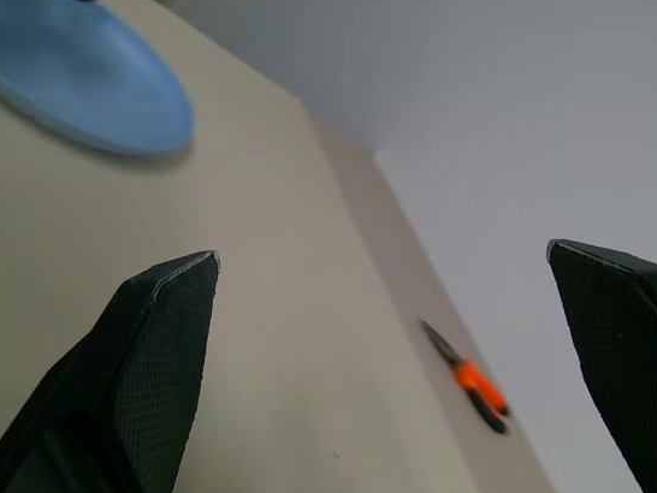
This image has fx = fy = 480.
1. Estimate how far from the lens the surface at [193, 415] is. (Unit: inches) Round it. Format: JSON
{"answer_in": 3}
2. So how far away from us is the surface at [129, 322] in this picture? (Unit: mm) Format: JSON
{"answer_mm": 67}
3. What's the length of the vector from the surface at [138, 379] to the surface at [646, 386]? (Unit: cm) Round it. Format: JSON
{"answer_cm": 7}
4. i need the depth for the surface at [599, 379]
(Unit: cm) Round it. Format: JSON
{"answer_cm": 8}
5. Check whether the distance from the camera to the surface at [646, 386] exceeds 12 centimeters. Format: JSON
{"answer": false}
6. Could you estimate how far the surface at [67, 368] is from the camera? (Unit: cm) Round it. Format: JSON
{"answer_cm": 6}
